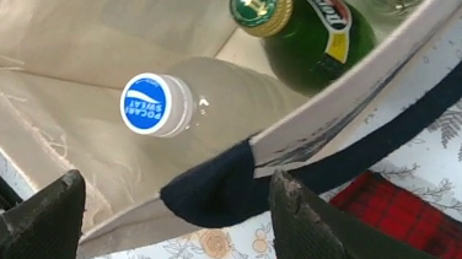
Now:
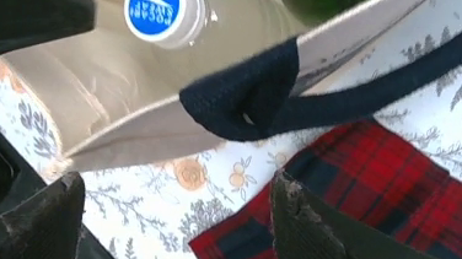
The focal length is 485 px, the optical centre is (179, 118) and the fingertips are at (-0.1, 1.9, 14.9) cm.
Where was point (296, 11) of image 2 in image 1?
[290, 84]
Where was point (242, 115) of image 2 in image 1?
[216, 206]
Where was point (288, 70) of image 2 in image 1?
[247, 165]
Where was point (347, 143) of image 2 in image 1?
[358, 203]
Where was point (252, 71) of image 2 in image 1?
[216, 170]
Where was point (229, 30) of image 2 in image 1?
[220, 112]
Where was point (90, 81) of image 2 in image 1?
[91, 176]
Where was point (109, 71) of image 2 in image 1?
[113, 162]
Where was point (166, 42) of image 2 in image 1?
[159, 133]
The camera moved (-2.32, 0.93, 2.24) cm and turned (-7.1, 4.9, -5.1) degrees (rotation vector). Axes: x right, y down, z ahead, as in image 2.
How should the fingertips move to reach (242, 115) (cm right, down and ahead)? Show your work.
In image 1: (216, 206)
Lens distortion: small
With the camera's turn undone = (216, 206) rotated by (7.1, -4.9, 5.1) degrees = (169, 146)
Disparity in x = 169 − 242 = -73 px
Pixels from centre = 169 − 179 = -10 px
Depth = (focal length × move right − pixels from centre × move ahead) ÷ disparity = (485 × (-2.32) − (-10) × 2.24) ÷ (-73) = (-1125.2 − (-22.4)) ÷ (-73) = -1102.8 ÷ (-73) = 15.1 cm
Right of the camera = (x − centre x) × depth ÷ focal length = (242 − 179) × 15.1 ÷ 485 = 2.0 cm
Down from the camera = (y − centre y) × depth ÷ focal length = (115 − 118) × 15.1 ÷ 485 = -0.1 cm
From the fingertips = (right, down, depth) − fingertips = (2.0, -0.1, 15.1) − (-0.1, 1.9, 14.9) = (2.1, -2.0, 0.2) cm
Between the fingers? no
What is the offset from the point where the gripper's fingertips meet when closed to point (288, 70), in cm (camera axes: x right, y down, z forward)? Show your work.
In image 1: (247, 165)
Lens distortion: small
With the camera's turn undone = (247, 165) rotated by (7.1, -4.9, 5.1) degrees = (203, 109)
Disparity in x = 203 − 288 = -85 px
Pixels from centre = 203 − 179 = 24 px
Depth = (focal length × move right − pixels from centre × move ahead) ÷ disparity = (485 × (-2.32) − 24 × 2.24) ÷ (-85) = (-1125.2 − 53.76) ÷ (-85) = -1178.96 ÷ (-85) = 13.9 cm
Right of the camera = (x − centre x) × depth ÷ focal length = (288 − 179) × 13.9 ÷ 485 = 3.1 cm
Down from the camera = (y − centre y) × depth ÷ focal length = (70 − 118) × 13.9 ÷ 485 = -1.4 cm
From the fingertips = (right, down, depth) − fingertips = (3.1, -1.4, 13.9) − (-0.1, 1.9, 14.9) = (3.2, -3.3, -1.0) cm
Between the fingers? no
